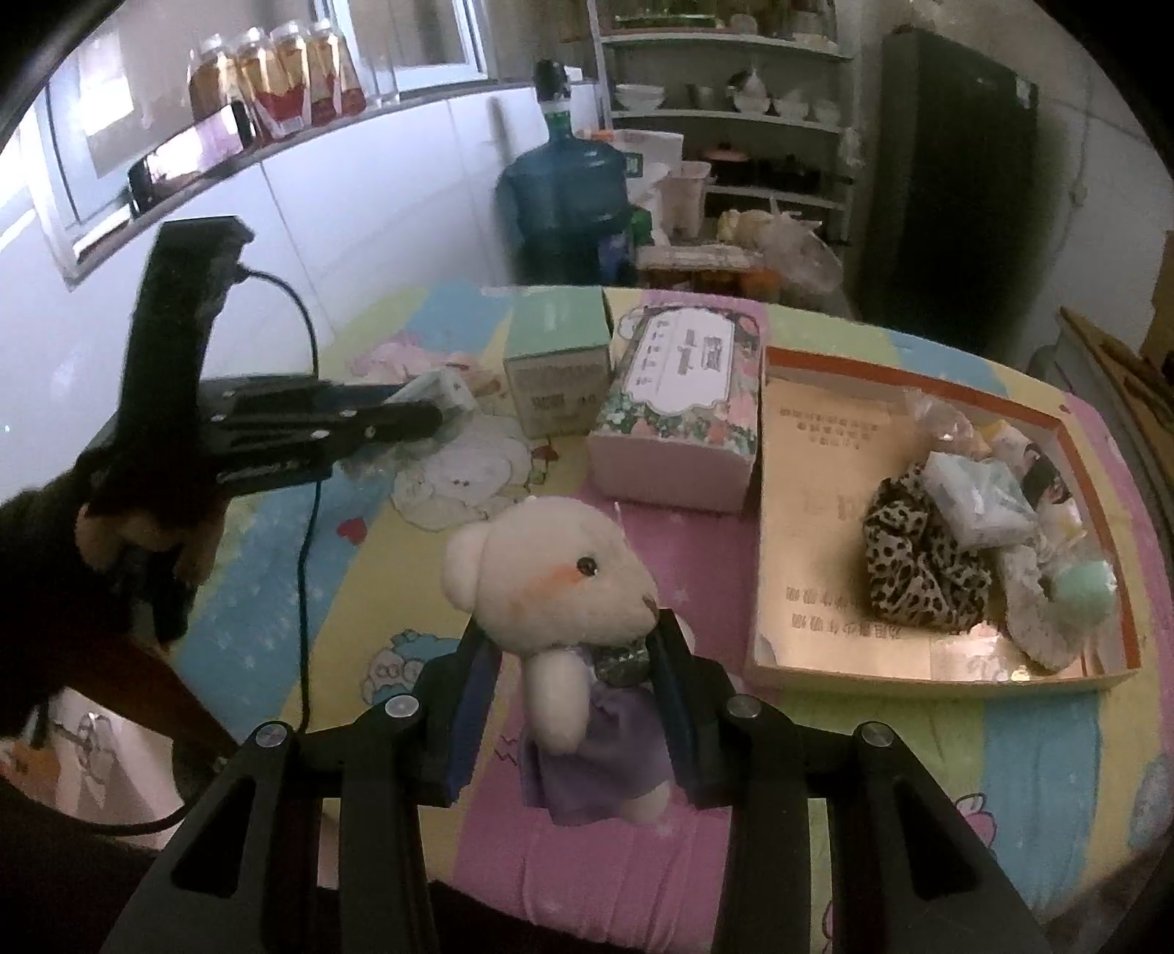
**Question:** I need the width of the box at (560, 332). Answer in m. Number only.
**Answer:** 0.062

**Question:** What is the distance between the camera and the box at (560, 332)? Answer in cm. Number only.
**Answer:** 26.3

